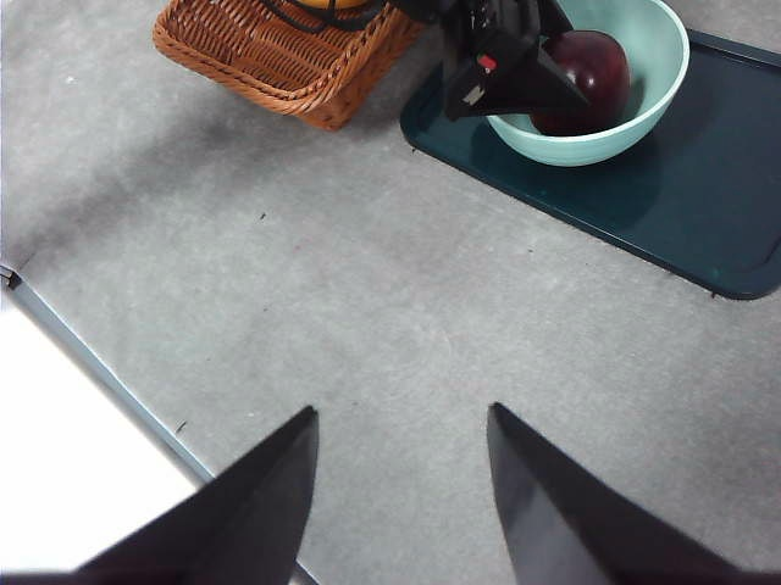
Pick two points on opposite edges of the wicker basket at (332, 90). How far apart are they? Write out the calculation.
Actual span ≈ 16.2 cm
Opposite edges: (174, 60), (388, 68)
Span in the image = √((388 - 174)² + (68 - 60)²) = 214 px
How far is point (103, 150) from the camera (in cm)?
48.5
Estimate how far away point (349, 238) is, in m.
0.382
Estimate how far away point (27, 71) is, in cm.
56.5
